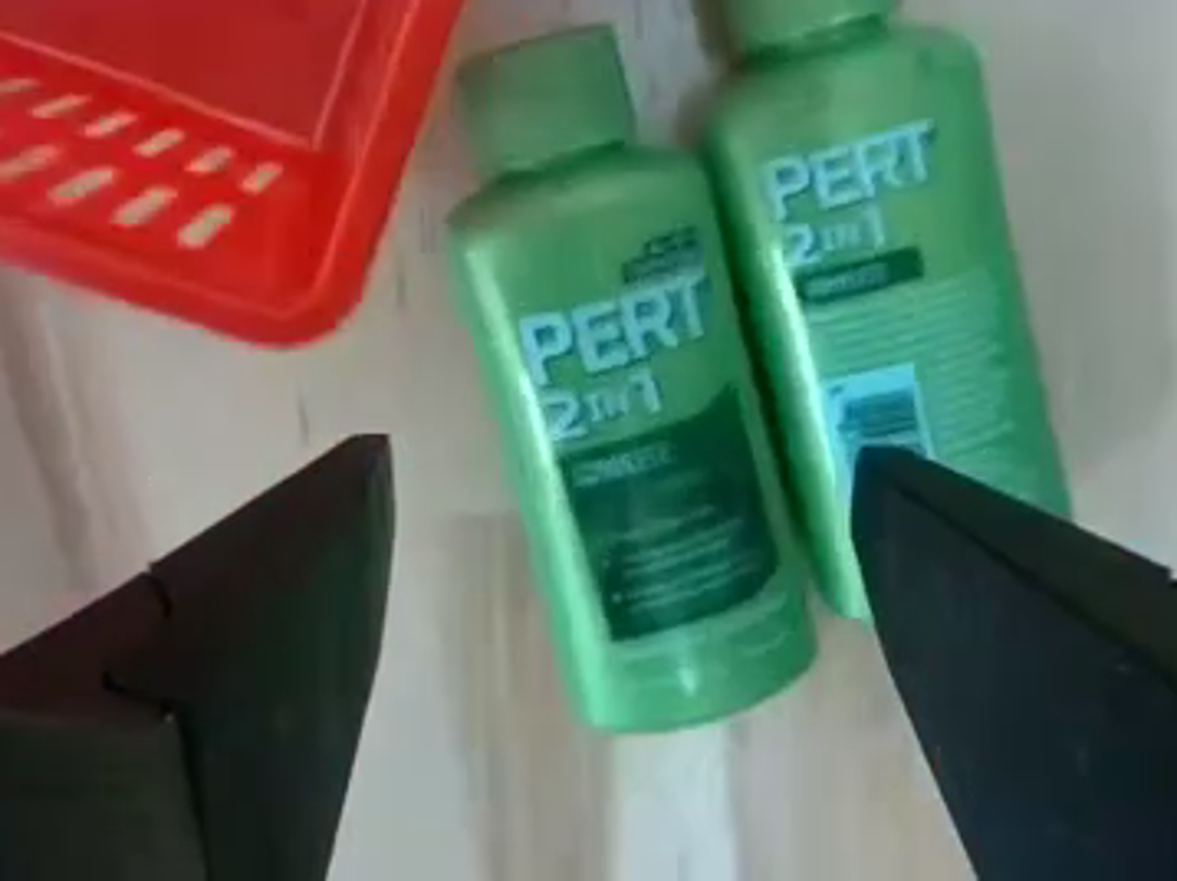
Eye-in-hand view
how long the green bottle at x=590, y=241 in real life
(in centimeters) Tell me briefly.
Around 10.0cm, longest side.
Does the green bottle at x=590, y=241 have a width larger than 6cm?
no
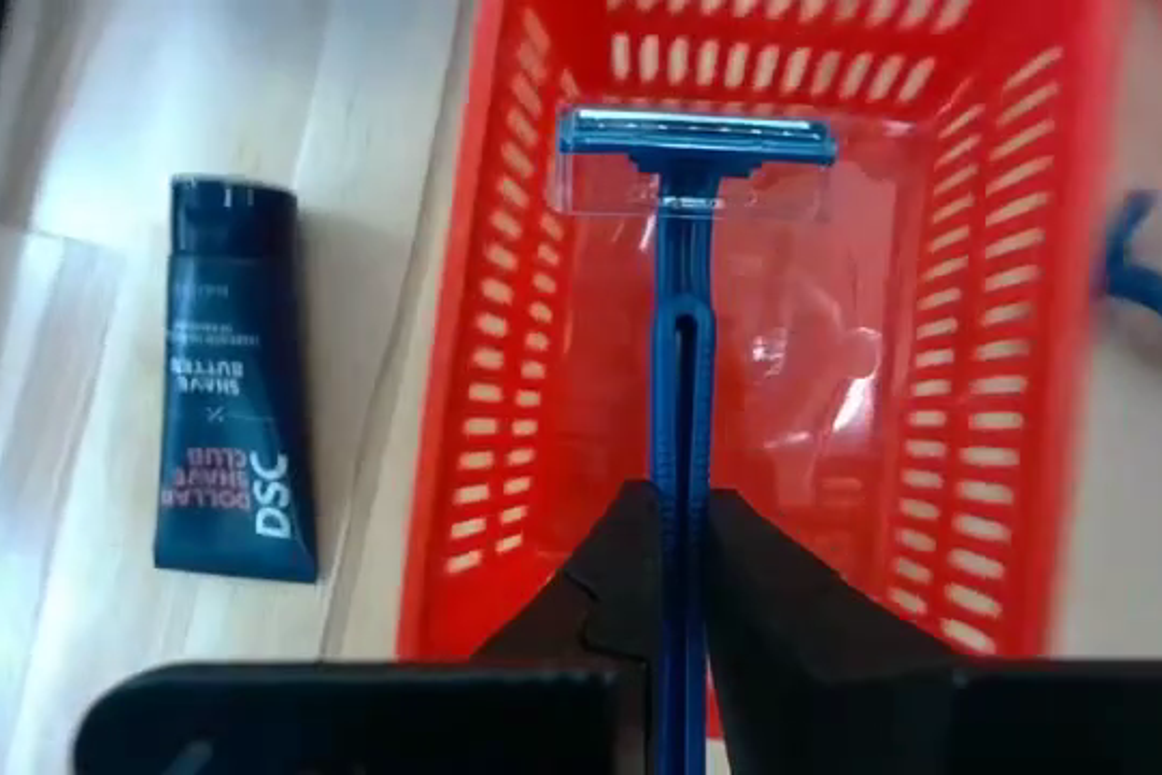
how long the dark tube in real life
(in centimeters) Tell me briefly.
Around 10.0cm, longest side.
